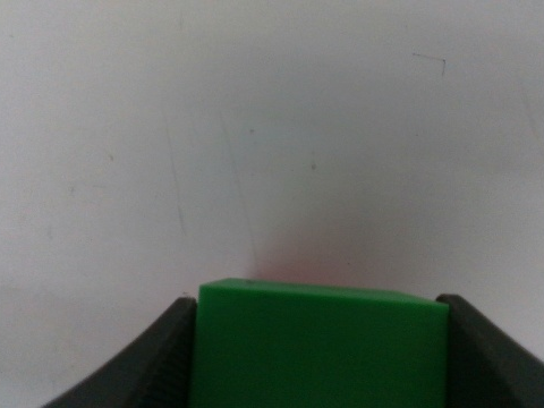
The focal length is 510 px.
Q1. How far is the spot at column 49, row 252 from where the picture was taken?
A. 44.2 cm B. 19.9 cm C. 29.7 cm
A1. B.

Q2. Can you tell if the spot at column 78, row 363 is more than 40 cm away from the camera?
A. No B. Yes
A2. A.

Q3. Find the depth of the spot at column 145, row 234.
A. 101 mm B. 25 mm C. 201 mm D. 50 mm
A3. C.

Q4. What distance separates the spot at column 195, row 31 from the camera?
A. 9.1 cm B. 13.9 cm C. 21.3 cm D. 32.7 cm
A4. C.

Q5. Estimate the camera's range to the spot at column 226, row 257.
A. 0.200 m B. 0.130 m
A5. A.

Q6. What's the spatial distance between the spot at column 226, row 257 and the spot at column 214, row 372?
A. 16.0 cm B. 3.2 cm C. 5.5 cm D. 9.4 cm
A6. D.

